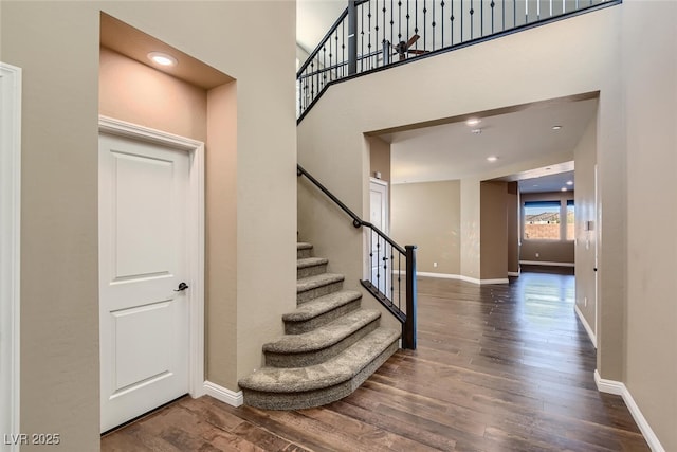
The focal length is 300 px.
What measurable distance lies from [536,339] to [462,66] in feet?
11.0

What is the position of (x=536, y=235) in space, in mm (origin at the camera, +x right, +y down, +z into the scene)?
(7575, 364, 11359)

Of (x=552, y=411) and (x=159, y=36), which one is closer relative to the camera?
(x=159, y=36)

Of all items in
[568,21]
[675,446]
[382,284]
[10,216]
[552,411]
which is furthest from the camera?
[382,284]

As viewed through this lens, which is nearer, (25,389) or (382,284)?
(25,389)

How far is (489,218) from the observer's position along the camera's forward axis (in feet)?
24.7

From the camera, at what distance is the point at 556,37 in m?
2.71

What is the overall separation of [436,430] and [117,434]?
214 cm

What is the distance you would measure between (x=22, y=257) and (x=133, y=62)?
1.43 m

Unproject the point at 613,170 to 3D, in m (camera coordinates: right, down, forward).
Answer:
(2.27, -0.46, 2.46)

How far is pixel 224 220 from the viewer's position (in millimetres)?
2359

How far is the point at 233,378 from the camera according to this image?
233 centimetres

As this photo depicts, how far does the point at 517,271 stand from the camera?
28.6 ft

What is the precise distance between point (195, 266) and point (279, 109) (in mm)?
1552

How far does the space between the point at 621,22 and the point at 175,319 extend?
4.40 m

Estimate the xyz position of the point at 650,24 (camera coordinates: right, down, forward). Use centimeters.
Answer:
(205, -132, 196)

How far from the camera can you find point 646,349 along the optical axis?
1959 mm

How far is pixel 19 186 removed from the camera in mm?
1286

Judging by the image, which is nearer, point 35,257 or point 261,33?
point 35,257

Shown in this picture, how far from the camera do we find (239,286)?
2328 millimetres

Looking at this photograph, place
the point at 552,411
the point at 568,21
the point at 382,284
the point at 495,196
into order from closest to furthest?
1. the point at 552,411
2. the point at 568,21
3. the point at 382,284
4. the point at 495,196

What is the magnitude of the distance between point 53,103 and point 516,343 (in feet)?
15.0

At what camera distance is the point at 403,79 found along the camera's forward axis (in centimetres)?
344
